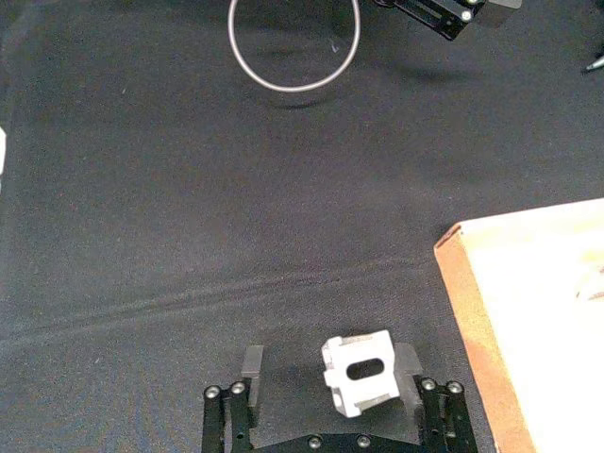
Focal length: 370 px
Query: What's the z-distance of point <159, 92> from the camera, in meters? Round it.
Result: 0.27 meters
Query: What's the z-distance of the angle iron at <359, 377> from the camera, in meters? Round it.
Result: 0.20 meters
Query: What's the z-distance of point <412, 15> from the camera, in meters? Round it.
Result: 0.20 meters
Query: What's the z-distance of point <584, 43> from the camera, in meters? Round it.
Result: 0.32 meters
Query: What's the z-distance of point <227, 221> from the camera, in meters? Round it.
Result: 0.24 meters
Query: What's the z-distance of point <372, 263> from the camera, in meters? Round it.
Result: 0.23 meters
